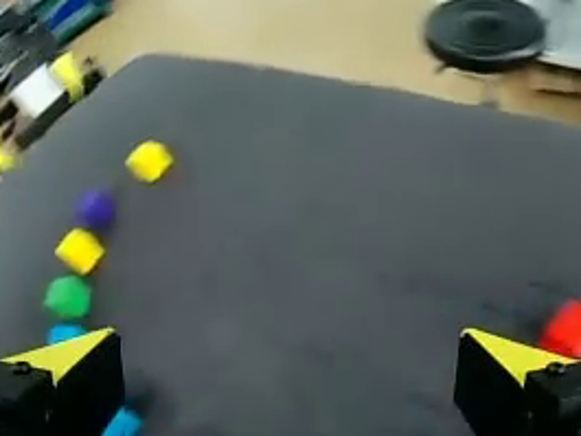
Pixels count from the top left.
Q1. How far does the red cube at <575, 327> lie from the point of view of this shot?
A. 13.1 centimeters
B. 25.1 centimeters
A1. B

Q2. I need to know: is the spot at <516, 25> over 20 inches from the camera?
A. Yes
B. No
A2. A

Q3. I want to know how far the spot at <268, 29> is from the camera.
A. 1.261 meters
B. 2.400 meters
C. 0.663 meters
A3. B

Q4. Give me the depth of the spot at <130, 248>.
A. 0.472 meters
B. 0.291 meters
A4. A

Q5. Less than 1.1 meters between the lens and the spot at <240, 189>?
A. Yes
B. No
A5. A

